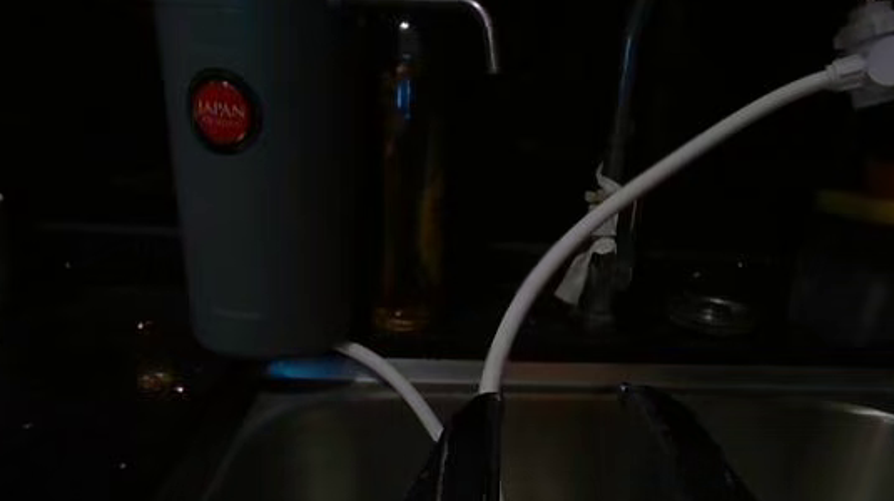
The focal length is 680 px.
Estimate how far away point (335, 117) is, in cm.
42.5
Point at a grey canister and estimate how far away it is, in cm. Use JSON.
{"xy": [253, 45], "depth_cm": 38.7}
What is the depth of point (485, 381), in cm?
36.9
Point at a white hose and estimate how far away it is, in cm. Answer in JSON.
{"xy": [824, 79], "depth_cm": 41.3}
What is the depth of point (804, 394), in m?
0.528
